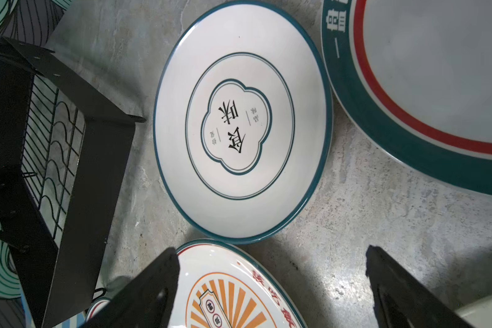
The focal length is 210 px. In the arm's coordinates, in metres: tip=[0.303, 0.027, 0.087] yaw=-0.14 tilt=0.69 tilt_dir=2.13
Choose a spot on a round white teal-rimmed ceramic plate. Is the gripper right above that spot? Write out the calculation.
Round white teal-rimmed ceramic plate: pixel (229, 293)
Going straight down, the gripper lands at: (320, 210)
Gap right in the picture ≈ -0.091 m
Gap up in the picture ≈ -0.090 m
Picture right, in the arm's axes = (cos(yaw), sin(yaw)) = (cos(-0.14), sin(-0.14)) = (0.990, -0.140)
Picture up, in the arm's axes = (-sin(yaw), cos(yaw)) = (0.140, 0.990)
Move = gap right · picture right + gap up · picture up = -0.091 · (0.990, -0.140) + (-0.090) · (0.140, 0.990) = (-0.103, -0.076) m
Goal = tip + move = (0.303, 0.027) + (-0.103, -0.076) = (0.200, -0.049) m
Length of the move = √((-0.103)² + (-0.076)²) = 0.128 m
Lined up (within 0.02 m)? 0.128 ≥ 0.02, so no
